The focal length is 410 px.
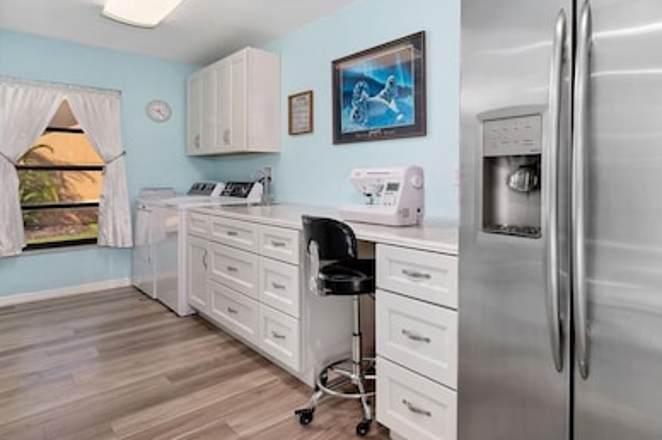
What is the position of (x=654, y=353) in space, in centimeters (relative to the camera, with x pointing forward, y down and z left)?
(88, 32, -77)

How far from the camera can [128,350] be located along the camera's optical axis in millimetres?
3155

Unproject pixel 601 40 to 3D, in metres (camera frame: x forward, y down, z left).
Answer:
(0.89, -0.46, -0.70)

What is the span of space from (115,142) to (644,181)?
4716 mm

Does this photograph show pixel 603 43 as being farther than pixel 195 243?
No

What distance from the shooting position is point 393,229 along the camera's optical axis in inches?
81.9

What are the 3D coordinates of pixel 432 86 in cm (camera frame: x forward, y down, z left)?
(232, -82, -63)

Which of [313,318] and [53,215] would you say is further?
[53,215]

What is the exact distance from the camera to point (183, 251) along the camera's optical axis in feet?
12.4

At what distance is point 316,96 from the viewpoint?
134 inches

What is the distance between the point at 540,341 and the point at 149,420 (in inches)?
76.9

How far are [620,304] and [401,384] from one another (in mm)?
1065

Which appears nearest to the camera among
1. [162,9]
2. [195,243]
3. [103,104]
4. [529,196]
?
[529,196]

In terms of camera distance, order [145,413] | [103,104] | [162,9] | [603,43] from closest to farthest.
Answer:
[603,43] → [145,413] → [162,9] → [103,104]

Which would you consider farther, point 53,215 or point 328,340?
point 53,215

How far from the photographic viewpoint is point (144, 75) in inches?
183

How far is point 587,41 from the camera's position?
0.90 meters

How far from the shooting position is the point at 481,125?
1.24 m

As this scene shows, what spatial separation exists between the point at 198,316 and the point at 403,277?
2554 millimetres

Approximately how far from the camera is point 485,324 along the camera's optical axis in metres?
1.29

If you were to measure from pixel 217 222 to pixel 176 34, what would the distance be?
193 cm

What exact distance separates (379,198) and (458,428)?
1313mm

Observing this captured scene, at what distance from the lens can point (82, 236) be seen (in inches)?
185
